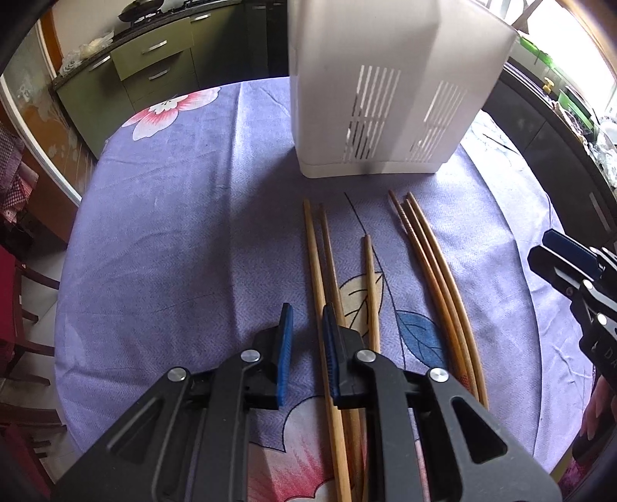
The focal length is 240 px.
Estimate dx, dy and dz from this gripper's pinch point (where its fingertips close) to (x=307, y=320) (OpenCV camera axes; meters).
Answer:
(0.001, 0.005, 0.005)

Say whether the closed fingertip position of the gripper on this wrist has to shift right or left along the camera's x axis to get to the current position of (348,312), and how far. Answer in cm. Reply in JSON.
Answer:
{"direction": "right", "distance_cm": 2.5}

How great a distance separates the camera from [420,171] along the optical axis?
0.187m

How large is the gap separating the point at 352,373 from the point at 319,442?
75 millimetres

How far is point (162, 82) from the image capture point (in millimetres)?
1014

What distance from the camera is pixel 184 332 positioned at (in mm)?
128

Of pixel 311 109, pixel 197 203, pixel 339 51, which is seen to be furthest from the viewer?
pixel 197 203

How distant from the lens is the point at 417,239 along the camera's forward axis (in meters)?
0.158

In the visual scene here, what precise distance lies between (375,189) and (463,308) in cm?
11.2

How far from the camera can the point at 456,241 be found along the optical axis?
16.3cm

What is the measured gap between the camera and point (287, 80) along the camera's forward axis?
0.834ft

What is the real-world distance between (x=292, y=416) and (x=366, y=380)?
7.0cm

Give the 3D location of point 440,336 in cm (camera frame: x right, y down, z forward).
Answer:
(8.8, 5.5, 13.2)

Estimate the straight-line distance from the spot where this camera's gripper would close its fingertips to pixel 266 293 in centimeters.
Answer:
2.8

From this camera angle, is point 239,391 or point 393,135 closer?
point 239,391

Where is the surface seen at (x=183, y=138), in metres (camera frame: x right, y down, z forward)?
(-0.129, -0.120, 0.203)

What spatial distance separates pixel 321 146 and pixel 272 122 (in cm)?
9.6

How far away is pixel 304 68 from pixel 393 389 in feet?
0.469

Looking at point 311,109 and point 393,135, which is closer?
point 311,109

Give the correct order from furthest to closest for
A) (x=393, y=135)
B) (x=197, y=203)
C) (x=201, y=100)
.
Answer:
(x=201, y=100) → (x=197, y=203) → (x=393, y=135)

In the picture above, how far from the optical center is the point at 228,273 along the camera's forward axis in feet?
0.476

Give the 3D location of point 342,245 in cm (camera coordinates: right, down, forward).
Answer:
(2.4, -0.5, 15.7)

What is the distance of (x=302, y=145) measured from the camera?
5.82 inches

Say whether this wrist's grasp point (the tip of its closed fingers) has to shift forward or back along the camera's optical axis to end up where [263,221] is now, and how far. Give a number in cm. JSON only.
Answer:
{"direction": "forward", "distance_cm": 3.1}

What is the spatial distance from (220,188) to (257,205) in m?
0.036

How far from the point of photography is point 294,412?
113 mm
